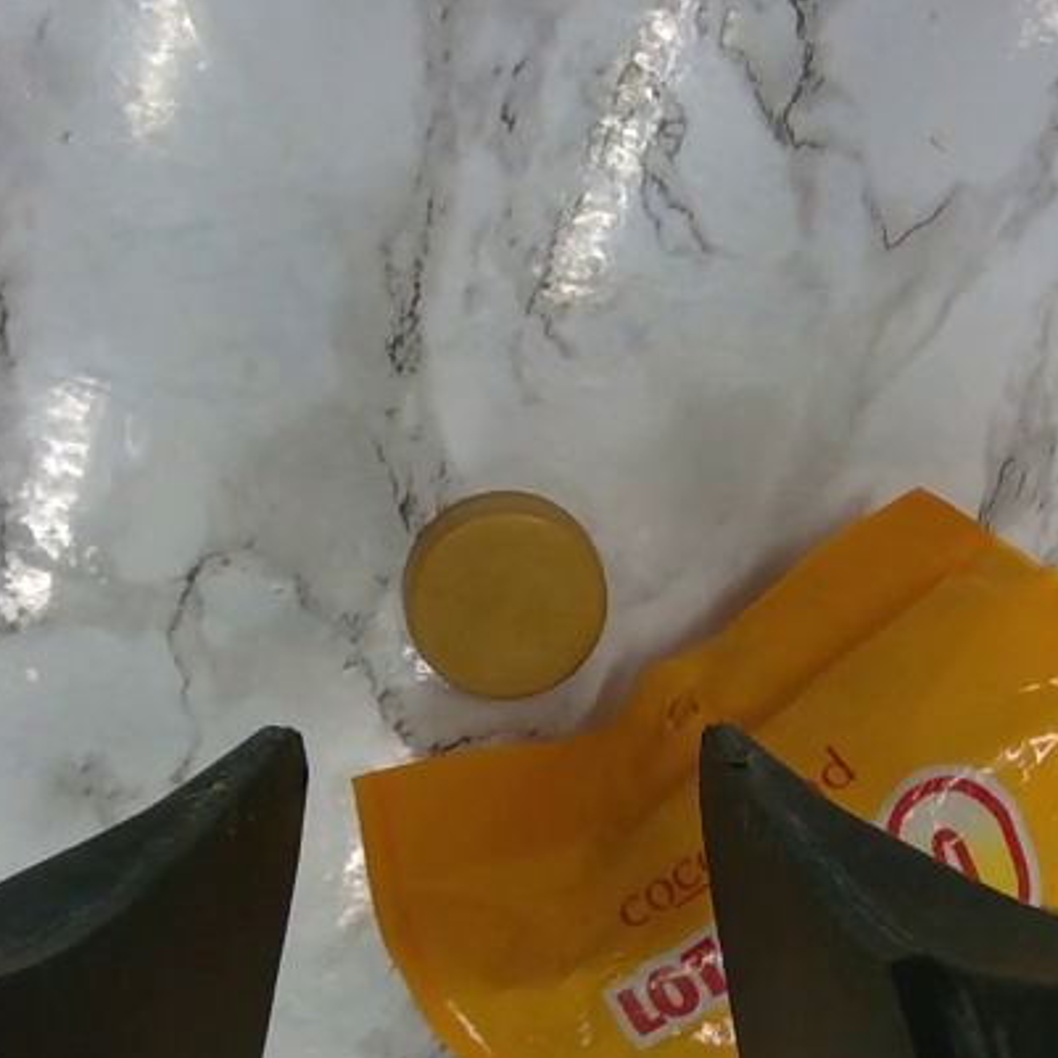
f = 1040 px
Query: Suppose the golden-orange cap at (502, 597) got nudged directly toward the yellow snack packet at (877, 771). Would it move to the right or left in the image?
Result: right
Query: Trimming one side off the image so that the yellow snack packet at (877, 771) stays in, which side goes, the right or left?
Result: left
